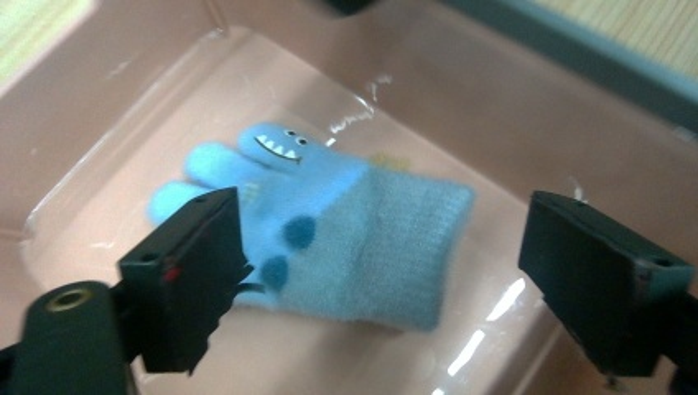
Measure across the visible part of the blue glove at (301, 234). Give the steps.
Real size ≈ 7.0 cm
Edge pixels: (280, 308), (326, 148)
Apparent size = √((326 - 280)² + (308 - 148)²) = 166 px
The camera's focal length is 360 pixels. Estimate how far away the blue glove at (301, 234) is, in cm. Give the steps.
Depth = focal length × real size / apparent size = 360 × 7.0 / 166 = 15.2 cm
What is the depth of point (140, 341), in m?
0.07
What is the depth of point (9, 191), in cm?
16.7
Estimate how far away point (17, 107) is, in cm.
15.3
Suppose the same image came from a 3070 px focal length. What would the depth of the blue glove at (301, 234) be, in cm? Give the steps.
Depth = focal length × real size / apparent size = 3070 × 7.0 / 166 = 129.5 cm
